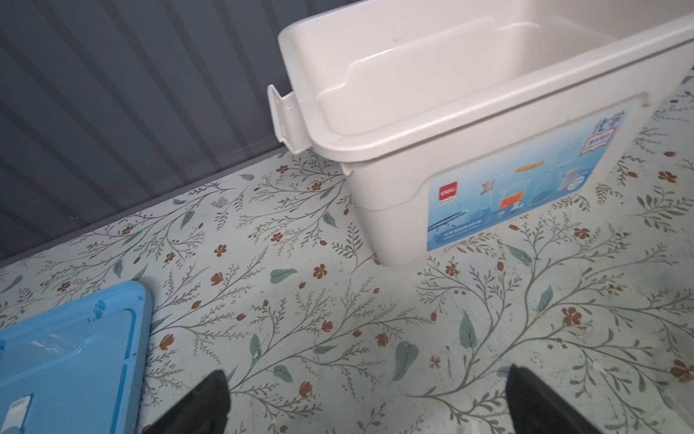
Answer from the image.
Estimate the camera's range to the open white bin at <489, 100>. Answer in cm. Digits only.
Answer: 15.6
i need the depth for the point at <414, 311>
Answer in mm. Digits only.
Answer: 268
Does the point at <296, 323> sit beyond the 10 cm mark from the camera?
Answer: yes
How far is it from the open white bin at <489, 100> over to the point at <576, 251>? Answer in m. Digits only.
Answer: 0.204
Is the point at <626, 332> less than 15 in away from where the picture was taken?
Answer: yes
